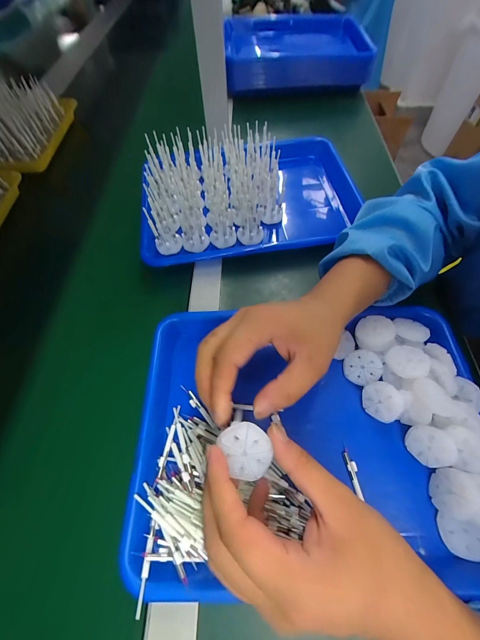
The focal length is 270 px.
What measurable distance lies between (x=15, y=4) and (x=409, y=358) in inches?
68.69

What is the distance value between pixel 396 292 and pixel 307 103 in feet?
1.97

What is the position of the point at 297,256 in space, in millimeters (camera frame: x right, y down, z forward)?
(83, -91, 390)

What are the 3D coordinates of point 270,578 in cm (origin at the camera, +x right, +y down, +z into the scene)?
(1.5, 13.2, 13.7)

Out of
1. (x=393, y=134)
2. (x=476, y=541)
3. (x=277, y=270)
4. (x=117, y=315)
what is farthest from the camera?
(x=393, y=134)

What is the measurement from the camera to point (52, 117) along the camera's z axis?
1.767 feet

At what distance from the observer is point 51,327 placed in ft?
2.27

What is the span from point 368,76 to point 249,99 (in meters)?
0.28

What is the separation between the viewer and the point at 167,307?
79.1 centimetres

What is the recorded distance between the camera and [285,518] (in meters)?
0.23

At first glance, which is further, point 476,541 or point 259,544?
point 476,541

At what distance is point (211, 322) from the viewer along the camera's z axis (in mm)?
319

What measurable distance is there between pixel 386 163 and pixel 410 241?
746 millimetres

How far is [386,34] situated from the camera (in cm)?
144.5

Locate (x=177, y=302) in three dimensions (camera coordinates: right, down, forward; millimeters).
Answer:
(-182, -51, 794)

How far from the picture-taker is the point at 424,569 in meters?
0.16

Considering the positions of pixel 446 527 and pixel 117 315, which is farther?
pixel 117 315

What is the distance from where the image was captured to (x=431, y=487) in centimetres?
24.5

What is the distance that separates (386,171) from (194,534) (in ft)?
3.45

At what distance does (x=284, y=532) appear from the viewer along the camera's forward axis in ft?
0.74

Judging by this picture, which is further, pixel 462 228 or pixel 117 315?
pixel 117 315

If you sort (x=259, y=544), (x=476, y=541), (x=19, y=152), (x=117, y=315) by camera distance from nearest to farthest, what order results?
1. (x=259, y=544)
2. (x=476, y=541)
3. (x=19, y=152)
4. (x=117, y=315)

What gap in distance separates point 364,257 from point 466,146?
1.61 meters
